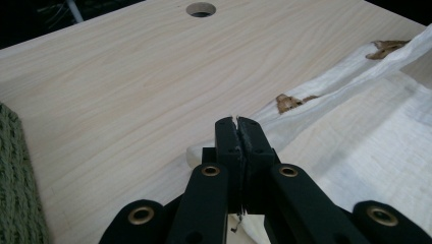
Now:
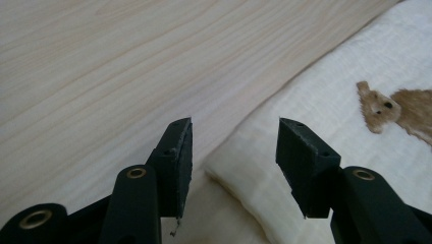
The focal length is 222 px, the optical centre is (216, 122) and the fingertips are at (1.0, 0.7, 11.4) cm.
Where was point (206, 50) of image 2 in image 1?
[219, 112]
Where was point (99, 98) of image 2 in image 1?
[144, 146]
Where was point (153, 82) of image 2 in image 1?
[181, 136]
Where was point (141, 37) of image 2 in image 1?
[174, 102]
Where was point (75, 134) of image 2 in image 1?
[128, 171]
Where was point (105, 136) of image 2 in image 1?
[148, 173]
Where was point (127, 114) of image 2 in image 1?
[163, 158]
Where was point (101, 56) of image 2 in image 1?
[146, 116]
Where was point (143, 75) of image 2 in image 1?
[174, 131]
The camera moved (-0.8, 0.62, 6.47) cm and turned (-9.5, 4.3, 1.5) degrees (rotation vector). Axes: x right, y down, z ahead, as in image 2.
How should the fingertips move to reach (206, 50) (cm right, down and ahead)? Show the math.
Match in image 1: (219, 112)
Lens distortion: small
With the camera's turn undone = (219, 112) rotated by (9.5, -4.3, -1.5) degrees = (201, 75)
Disparity in y = 75 - 50 = 25 px
Pixels from centre = 75 - 122 = -47 px
Depth = (focal length * move down - pixels from centre * move ahead) / disparity = (222 * 0.62 - (-47) * 6.47) / 25 = (137.64 - (-304.09)) / 25 = 441.73 / 25 = 17.7 cm
Right of the camera = (x - centre x) * depth / focal length = (206 - 216) * 17.7 / 222 = -0.8 cm
Down from the camera = (y - centre y) * depth / focal length = (50 - 122) * 17.7 / 222 = -5.7 cm
Offset = (right, down, depth) - fingertips = (-0.8, -5.7, 17.7) - (1.0, 0.7, 11.4) = (-1.8, -6.4, 6.3) cm
Would closing now pinch that exact spot? no
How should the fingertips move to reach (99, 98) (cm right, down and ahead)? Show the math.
Match in image 1: (144, 146)
Lens distortion: small
With the camera's turn undone = (144, 146) rotated by (9.5, -4.3, -1.5) degrees = (126, 111)
Disparity in x = 126 - 99 = 27 px
Pixels from centre = 126 - 216 = -90 px
Depth = (focal length * move right - pixels from centre * move ahead) / disparity = (222 * (-0.8) - (-90) * 6.47) / 27 = (-177.6 - (-582.3)) / 27 = 404.7 / 27 = 15.0 cm
Right of the camera = (x - centre x) * depth / focal length = (99 - 216) * 15.0 / 222 = -7.9 cm
Down from the camera = (y - centre y) * depth / focal length = (98 - 122) * 15.0 / 222 = -1.6 cm
Offset = (right, down, depth) - fingertips = (-7.9, -1.6, 15.0) - (1.0, 0.7, 11.4) = (-8.9, -2.3, 3.6) cm
Would closing now pinch that exact spot? no
